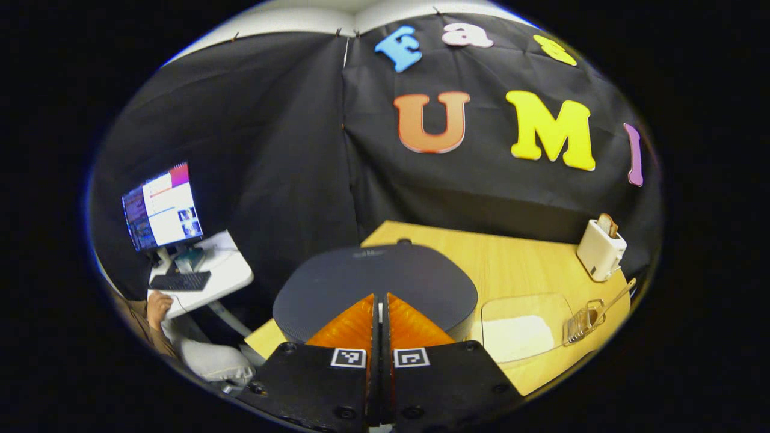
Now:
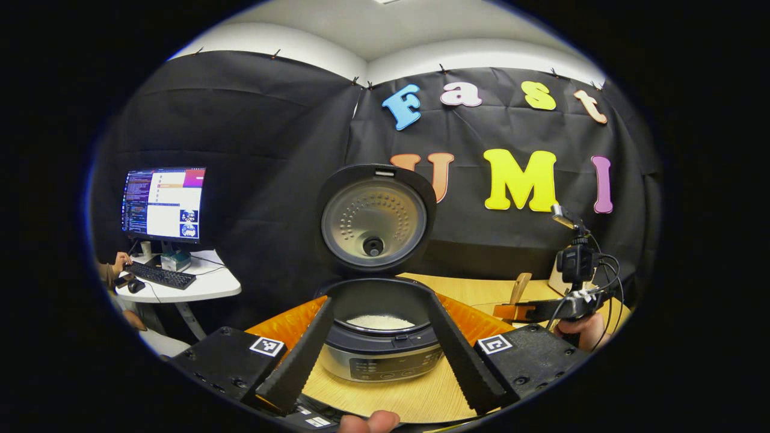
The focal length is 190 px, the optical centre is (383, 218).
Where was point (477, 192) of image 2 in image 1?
[501, 137]
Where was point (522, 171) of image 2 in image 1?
[554, 119]
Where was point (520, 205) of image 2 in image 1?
[552, 157]
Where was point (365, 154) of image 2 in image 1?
[364, 99]
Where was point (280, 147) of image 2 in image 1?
[265, 112]
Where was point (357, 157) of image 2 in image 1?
[355, 103]
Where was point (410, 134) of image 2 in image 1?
[413, 75]
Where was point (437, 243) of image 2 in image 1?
[457, 193]
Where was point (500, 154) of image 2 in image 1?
[526, 97]
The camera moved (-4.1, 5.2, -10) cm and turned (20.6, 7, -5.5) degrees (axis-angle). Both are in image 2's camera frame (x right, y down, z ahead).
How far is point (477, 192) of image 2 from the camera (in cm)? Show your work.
Match in image 1: (501, 137)
Lens distortion: too large to triangulate
Depth by eye ≈ 70.7 cm
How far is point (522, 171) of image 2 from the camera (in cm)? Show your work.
Match in image 1: (554, 119)
Lens distortion: too large to triangulate
Depth by eye ≈ 59.8 cm
